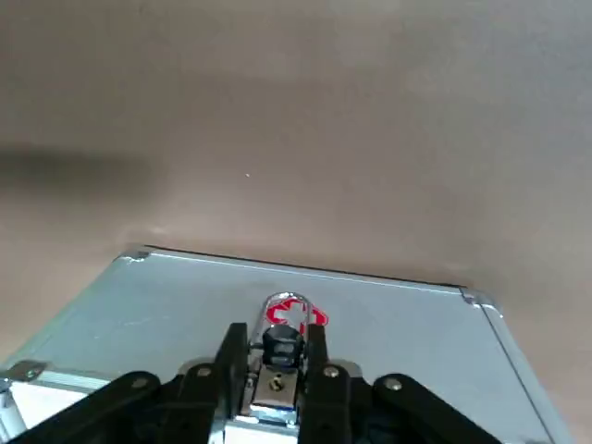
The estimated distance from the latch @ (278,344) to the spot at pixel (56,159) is 197 millimeters.
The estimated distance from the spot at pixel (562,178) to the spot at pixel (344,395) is 188 millimeters.
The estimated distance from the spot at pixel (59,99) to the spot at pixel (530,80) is 265 millimeters.
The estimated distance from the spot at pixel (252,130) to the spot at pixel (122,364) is 138 millimeters.
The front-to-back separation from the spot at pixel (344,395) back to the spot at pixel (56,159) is 136 millimeters.
